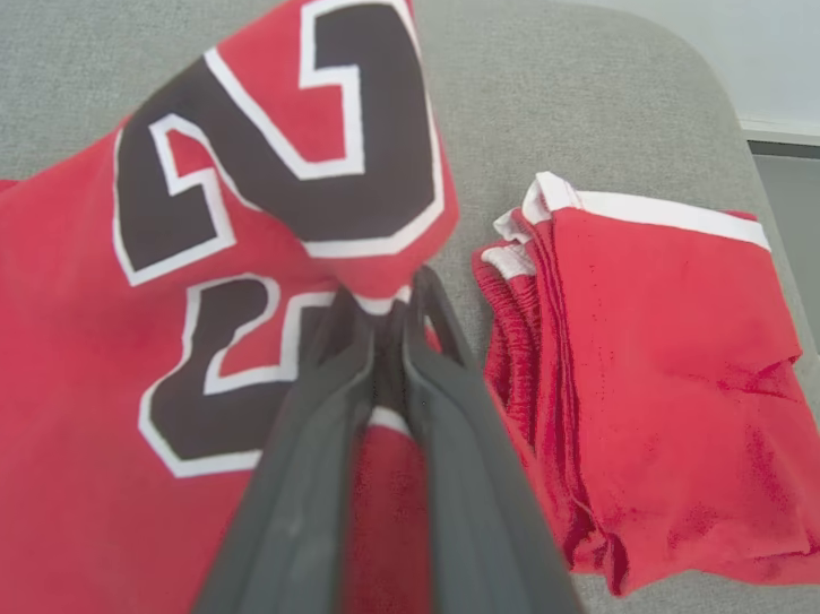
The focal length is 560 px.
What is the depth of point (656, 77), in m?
0.349
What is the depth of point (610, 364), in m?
0.210
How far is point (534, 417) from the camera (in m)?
0.216
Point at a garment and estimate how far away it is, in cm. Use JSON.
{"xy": [641, 345], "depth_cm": 22.3}
